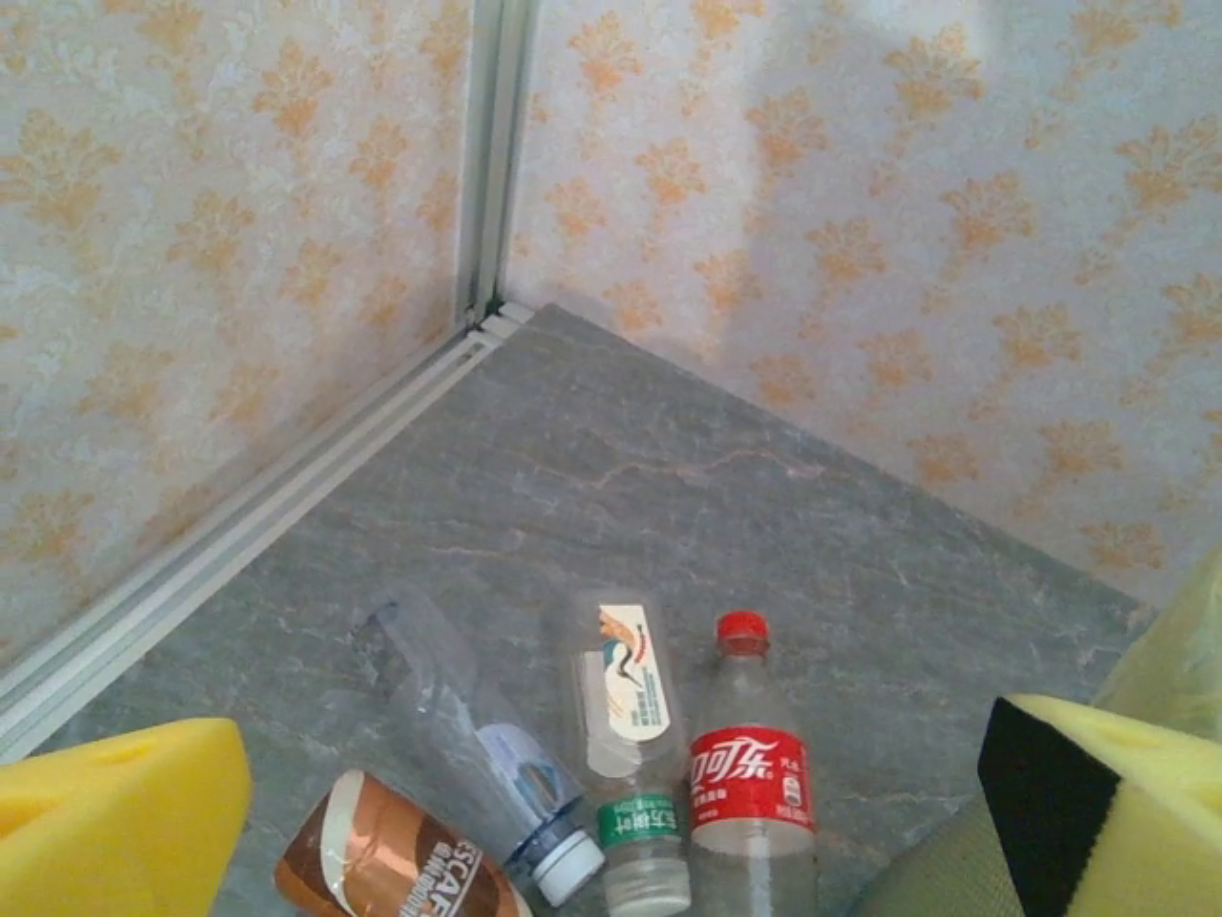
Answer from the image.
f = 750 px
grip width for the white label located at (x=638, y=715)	30 millimetres
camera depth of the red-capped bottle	367 millimetres
